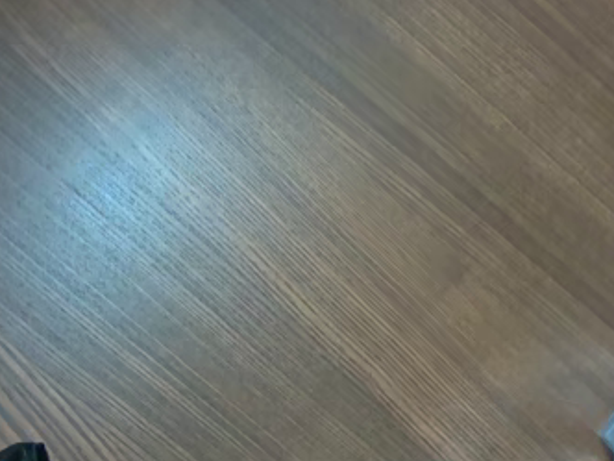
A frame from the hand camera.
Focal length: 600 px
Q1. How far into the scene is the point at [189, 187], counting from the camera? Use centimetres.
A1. 37 centimetres

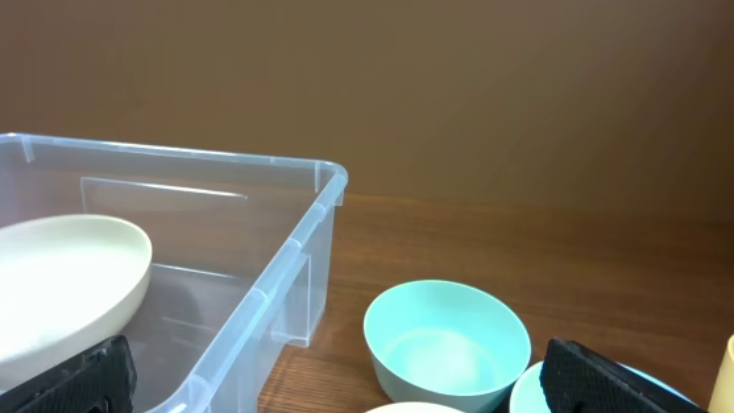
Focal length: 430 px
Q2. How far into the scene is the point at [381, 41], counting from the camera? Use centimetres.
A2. 55 centimetres

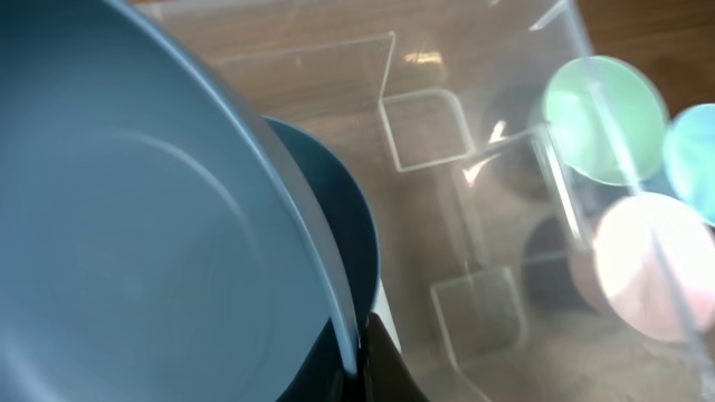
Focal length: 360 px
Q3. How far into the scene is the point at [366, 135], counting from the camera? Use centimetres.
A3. 32 centimetres

